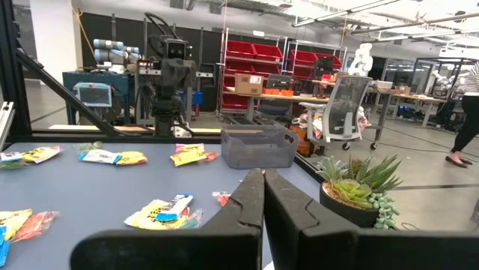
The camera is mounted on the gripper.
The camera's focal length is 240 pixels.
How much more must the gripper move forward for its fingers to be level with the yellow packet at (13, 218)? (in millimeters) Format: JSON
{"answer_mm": 181}
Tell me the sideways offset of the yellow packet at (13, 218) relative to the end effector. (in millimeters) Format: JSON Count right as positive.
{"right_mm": -332}
